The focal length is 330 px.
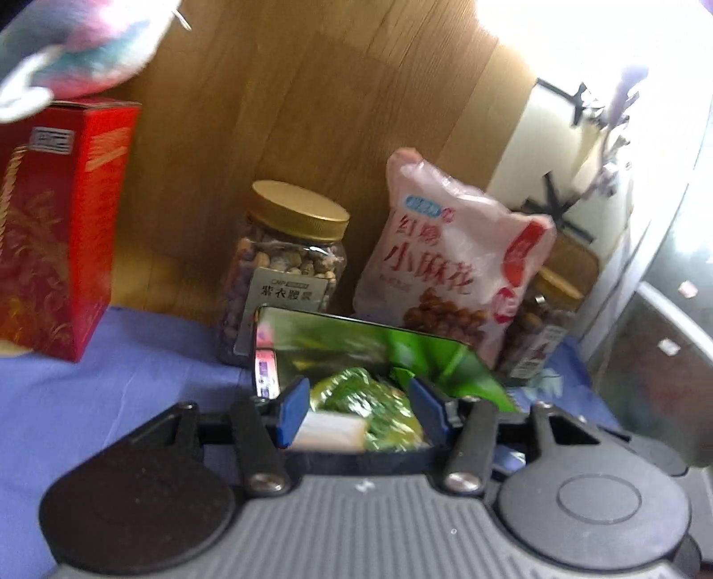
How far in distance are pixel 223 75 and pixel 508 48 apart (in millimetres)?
311

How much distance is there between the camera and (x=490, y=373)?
28.0 cm

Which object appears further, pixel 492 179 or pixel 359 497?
pixel 492 179

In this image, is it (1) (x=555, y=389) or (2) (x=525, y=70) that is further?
(1) (x=555, y=389)

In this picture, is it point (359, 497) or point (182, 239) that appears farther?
point (182, 239)

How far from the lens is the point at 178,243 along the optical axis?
11.61 inches

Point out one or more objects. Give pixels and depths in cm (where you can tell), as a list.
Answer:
- white cup (329, 430)
- wooden panel (311, 111): 27.0 cm
- pink snack bag (450, 285): 33.5 cm
- blue cloth (111, 392): 18.9 cm
- red gift bag (58, 235)

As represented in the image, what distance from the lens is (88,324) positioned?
20.9 centimetres

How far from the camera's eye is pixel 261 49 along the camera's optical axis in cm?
22.0

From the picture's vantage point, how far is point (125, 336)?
0.239 meters

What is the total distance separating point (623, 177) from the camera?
1.488 feet

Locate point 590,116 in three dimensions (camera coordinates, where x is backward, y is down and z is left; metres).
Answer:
(-0.348, -0.284, -0.339)

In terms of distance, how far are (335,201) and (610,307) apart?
0.599 m

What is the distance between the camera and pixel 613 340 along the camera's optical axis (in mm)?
547

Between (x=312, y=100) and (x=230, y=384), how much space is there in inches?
10.39

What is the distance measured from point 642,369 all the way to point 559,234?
344mm

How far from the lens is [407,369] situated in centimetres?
30.7

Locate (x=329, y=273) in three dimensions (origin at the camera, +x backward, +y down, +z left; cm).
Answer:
(-27.7, -2.8, 2.9)
